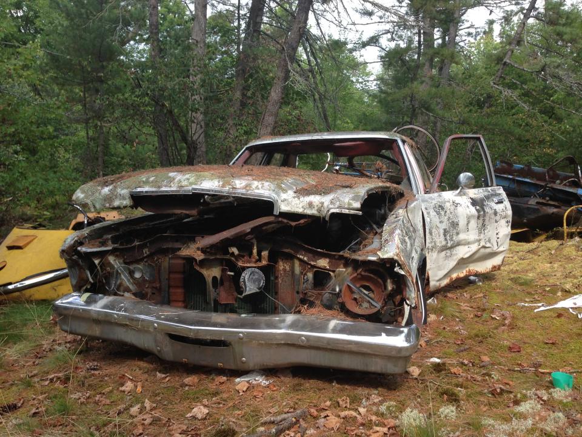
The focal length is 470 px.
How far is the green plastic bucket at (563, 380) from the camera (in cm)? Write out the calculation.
Endpoints: (551, 380), (573, 380)
True size ≈ 12.9 cm
Size in pixels = 573 - 551 = 22 px
Depth = focal length · true size / size in pixels = 470 · 12.9 / 22 = 275.6 cm
